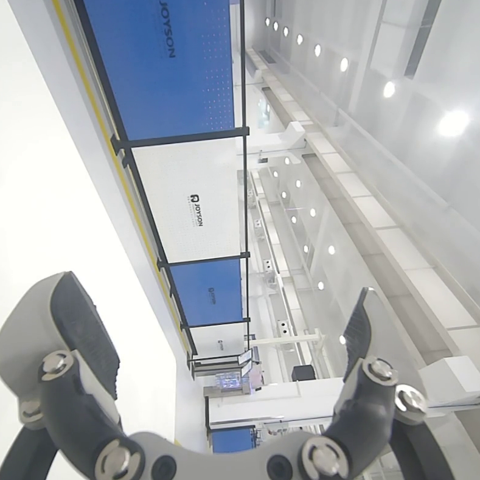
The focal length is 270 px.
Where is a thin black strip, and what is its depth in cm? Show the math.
Pixel: (235, 132)
Edges: (118, 146), (249, 131)
Apparent size = √((249 − 118)² + (146 − 131)²) = 132 px
True size ≈ 93.8 cm
Depth = focal length × true size ÷ apparent size = 270 × 93.8 ÷ 132 = 191.9 cm
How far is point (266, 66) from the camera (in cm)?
820.9
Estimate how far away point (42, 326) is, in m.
0.085
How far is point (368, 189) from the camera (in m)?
5.360
